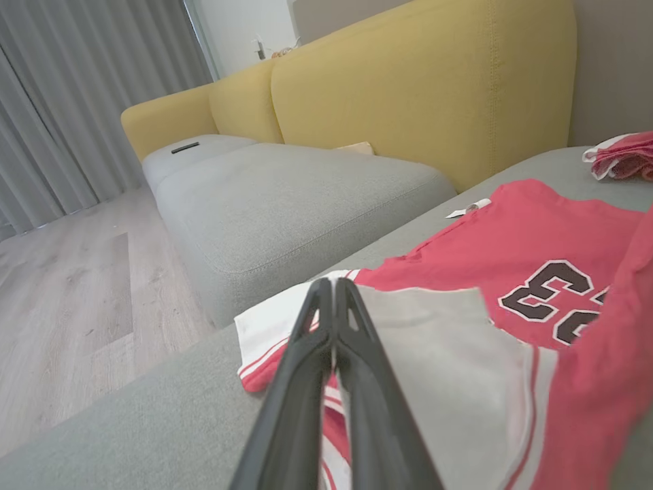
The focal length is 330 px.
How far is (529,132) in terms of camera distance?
2.304ft

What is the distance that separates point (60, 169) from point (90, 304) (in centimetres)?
234.2

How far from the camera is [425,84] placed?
75.4cm

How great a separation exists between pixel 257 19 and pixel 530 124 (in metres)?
1.883

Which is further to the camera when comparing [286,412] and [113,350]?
[113,350]

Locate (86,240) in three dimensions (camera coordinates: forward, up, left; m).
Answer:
(2.172, 0.030, 1.579)

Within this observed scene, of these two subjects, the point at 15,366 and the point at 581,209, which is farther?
the point at 15,366

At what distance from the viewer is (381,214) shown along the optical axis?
0.645 m

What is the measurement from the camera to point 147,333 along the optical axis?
1065 millimetres

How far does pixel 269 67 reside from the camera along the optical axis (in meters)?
1.534

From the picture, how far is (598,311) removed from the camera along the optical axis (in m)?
0.238

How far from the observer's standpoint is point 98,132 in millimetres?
3049

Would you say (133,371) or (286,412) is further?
(133,371)

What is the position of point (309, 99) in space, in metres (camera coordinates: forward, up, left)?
(1.234, 0.534, 0.061)

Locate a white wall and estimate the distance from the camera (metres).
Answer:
[243, 27], 2.220 metres

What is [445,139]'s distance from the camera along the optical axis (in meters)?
0.763

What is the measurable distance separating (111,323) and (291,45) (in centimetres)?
159.9

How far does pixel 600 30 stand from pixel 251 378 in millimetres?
951
